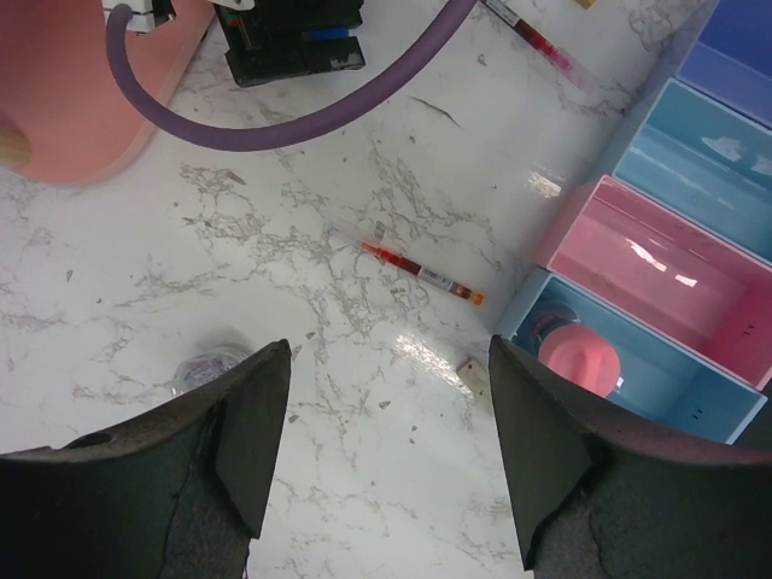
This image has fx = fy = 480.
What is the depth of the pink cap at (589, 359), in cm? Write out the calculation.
Actual size ≈ 4.6 cm
Endpoints: (547, 337), (619, 376)
Apparent size = sqrt((619 - 547)^2 + (376 - 337)^2) = 82 px
Depth = focal length * actual size / apparent size = 480 * 4.6 / 82 = 26.9 cm
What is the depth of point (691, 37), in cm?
31.1
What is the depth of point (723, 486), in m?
0.046
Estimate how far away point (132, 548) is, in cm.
6.4
